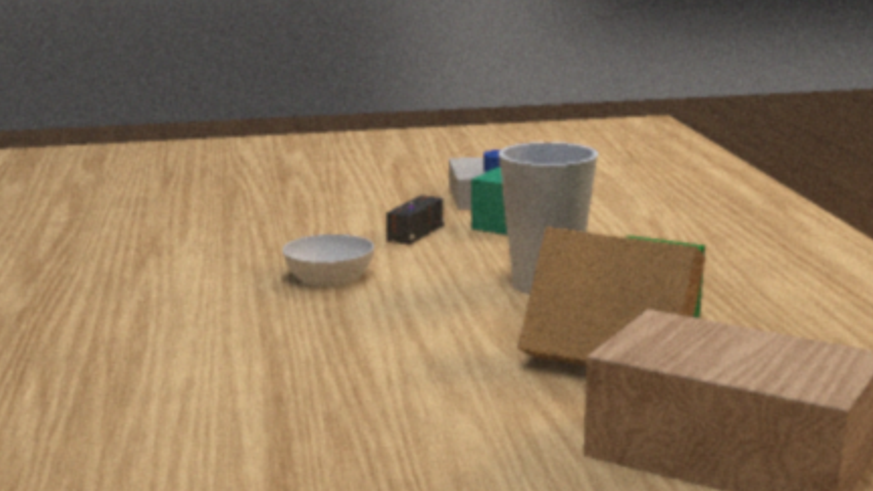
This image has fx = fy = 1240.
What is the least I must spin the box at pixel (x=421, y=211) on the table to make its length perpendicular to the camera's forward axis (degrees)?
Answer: Around 62°.
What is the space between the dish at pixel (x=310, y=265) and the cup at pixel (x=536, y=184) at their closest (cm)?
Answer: Around 11.5 centimetres.
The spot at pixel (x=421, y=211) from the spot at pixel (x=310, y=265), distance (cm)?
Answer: Around 16.8 centimetres.
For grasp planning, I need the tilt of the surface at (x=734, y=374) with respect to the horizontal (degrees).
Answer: Around 1°.
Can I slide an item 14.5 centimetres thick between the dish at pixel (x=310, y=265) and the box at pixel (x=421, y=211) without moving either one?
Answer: No.
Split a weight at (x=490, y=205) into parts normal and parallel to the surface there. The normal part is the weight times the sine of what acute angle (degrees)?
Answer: Around 0°.
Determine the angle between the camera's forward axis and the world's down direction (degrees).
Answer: Around 73°.
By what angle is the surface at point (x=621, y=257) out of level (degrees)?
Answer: Around 58°.
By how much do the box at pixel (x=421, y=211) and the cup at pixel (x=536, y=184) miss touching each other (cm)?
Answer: Around 13.2 centimetres.
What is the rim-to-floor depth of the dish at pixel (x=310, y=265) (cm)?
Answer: Around 2.4 centimetres.
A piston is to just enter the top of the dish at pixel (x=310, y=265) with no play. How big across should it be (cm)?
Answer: Around 7.5 centimetres.
